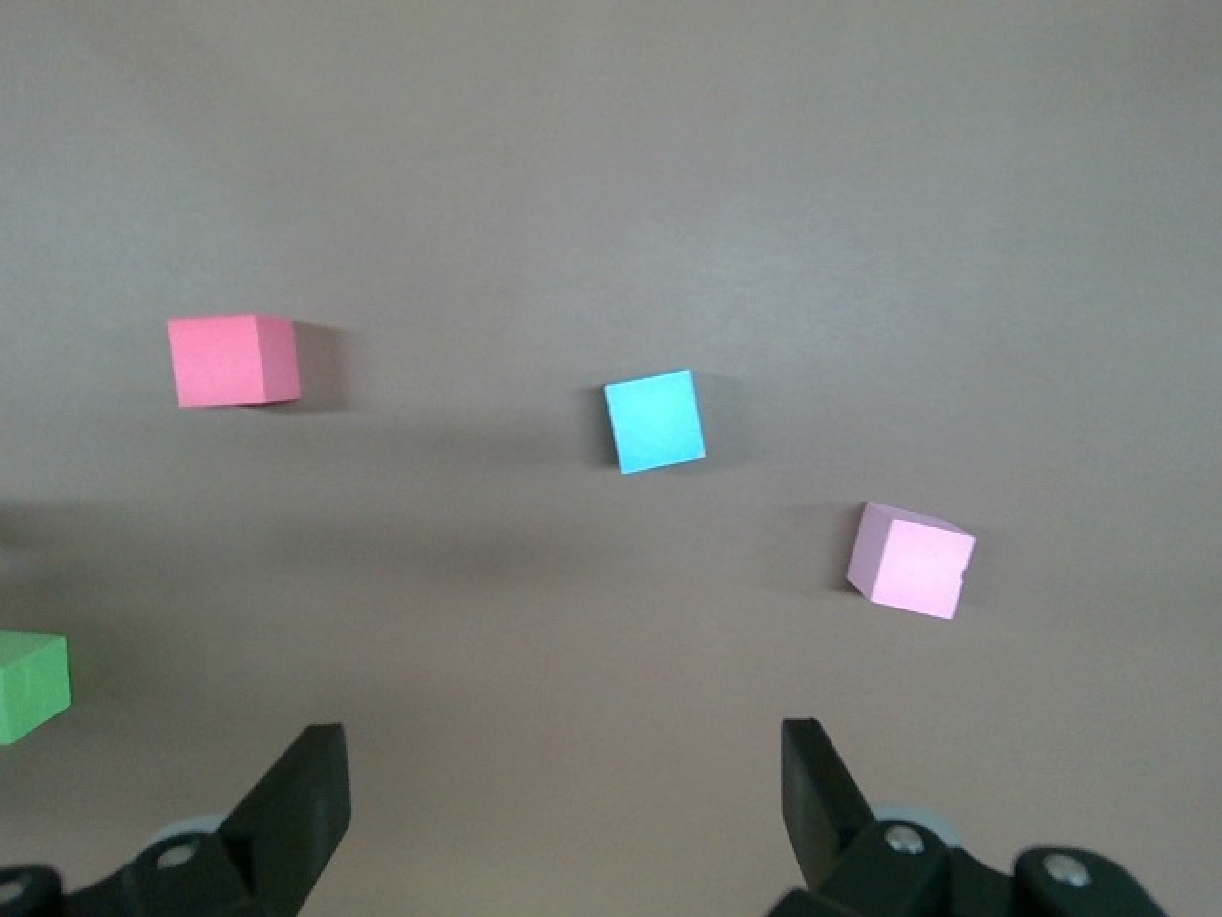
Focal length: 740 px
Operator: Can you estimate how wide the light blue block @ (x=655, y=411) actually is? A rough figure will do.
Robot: 0.06 m
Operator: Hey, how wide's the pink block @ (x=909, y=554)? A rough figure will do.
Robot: 0.08 m
